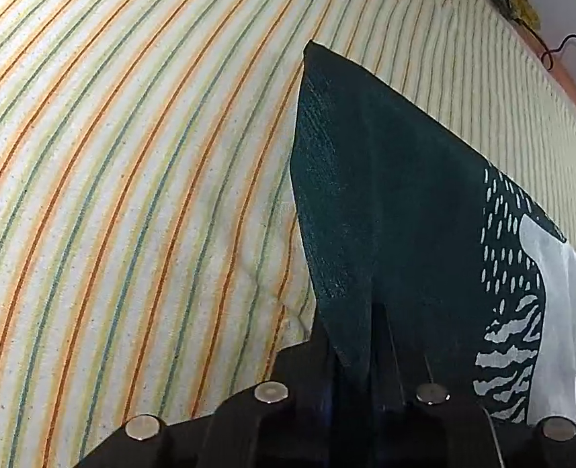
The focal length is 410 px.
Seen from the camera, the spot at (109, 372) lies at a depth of 0.099 m.
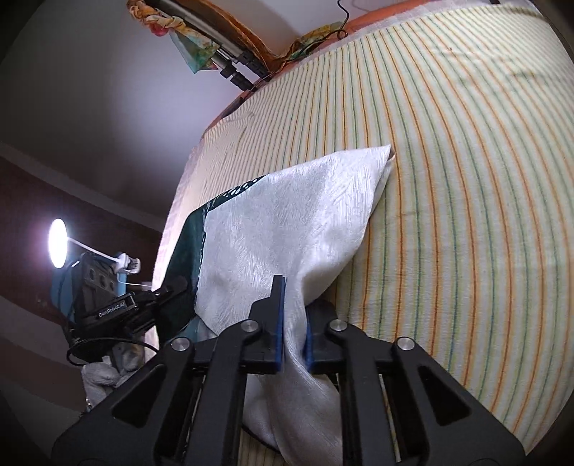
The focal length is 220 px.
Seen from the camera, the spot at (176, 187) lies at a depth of 0.951 m.
